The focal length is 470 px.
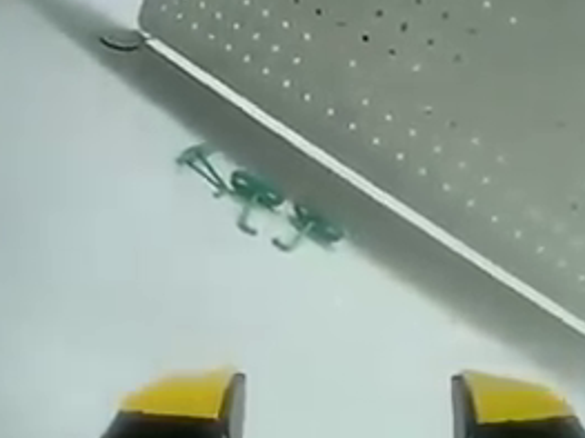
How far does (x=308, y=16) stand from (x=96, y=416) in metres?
0.361

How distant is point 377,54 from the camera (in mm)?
383

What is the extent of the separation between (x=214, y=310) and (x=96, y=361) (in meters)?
0.081

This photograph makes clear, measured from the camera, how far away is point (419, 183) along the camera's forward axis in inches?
16.31

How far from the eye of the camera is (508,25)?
0.318 meters

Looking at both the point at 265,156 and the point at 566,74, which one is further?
the point at 265,156

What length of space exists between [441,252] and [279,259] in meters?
0.164

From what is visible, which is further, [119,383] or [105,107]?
[105,107]

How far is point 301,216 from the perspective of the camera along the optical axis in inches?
14.72

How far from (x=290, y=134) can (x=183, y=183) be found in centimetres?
14.8

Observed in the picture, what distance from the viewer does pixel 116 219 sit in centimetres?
29.8

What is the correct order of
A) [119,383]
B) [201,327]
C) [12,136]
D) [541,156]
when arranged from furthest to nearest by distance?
[541,156], [12,136], [201,327], [119,383]

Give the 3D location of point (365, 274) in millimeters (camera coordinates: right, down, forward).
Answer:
(55, 43, 352)

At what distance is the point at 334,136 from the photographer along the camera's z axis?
43.7cm

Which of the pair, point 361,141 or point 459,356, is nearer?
point 459,356

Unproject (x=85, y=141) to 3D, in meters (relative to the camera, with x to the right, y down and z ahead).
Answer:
(-0.164, -0.056, 0.342)

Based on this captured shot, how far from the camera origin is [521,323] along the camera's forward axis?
0.370 m

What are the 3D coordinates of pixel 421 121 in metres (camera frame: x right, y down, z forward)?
(0.111, -0.083, 0.388)

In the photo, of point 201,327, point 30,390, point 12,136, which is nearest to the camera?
point 30,390

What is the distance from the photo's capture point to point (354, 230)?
392mm

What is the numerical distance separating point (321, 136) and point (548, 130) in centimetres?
21.0

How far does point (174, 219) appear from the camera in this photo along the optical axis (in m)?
0.322

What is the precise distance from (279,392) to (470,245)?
0.814 feet
